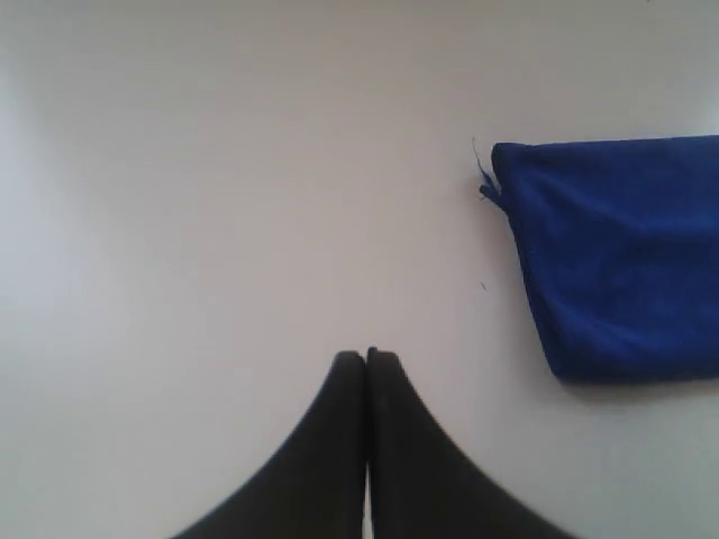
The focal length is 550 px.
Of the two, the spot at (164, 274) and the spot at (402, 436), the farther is the spot at (164, 274).
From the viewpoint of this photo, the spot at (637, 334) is 12.8 inches away.
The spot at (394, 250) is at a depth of 14.6 inches.
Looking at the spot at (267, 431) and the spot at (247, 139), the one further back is the spot at (247, 139).
